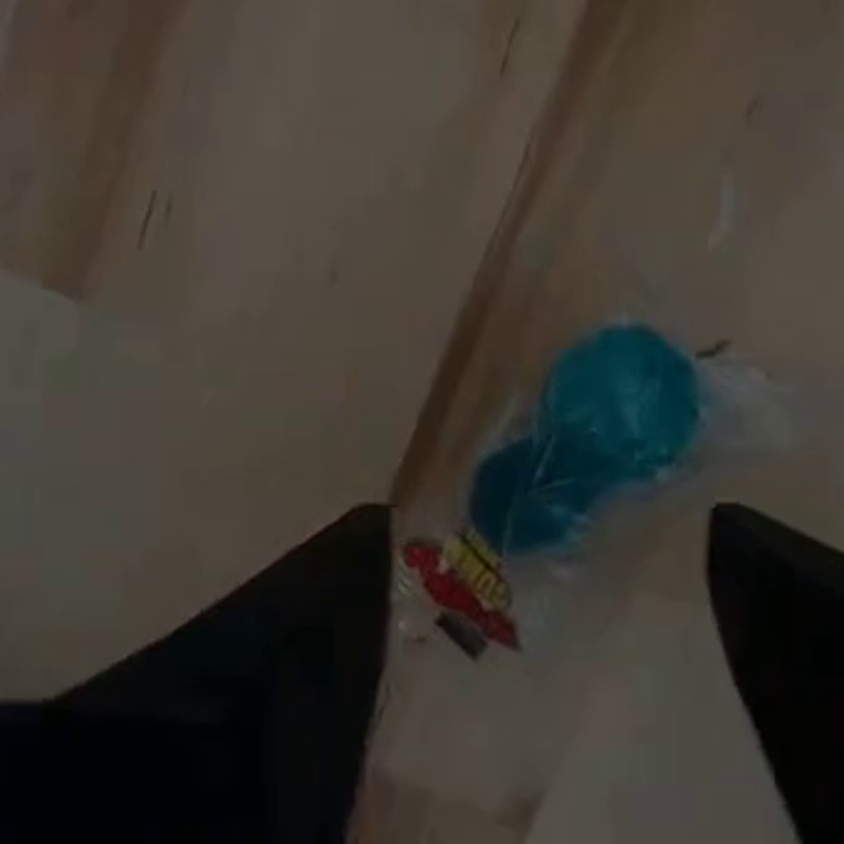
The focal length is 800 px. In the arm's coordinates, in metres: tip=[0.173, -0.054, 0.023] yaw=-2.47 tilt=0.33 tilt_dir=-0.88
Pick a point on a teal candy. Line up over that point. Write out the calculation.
Teal candy: at (617, 409)
Where the gripper would land: (542, 509)
Offset right in the picture ≈ 0.012 m
Offset up in the picture ≈ 0.017 m
Picture right, in the arm's axes = (cos(yaw), sin(yaw)) = (cos(-2.47), sin(-2.47)) = (-0.783, -0.622)
Picture up, in the arm's axes = (-sin(yaw), cos(yaw)) = (0.622, -0.783)
Move = offset right * picture right + offset up * picture up = 0.012 * (-0.783, -0.622) + 0.017 * (0.622, -0.783) = (0.001, -0.021) m
New position = tip + move = (0.173, -0.054) + (0.001, -0.021) = (0.174, -0.075) m
Length of the move = sqrt(0.001^2 + (-0.021)^2) = 0.021 m
Lined up before moving (within 0.02 m)? 0.021 >= 0.02, so no
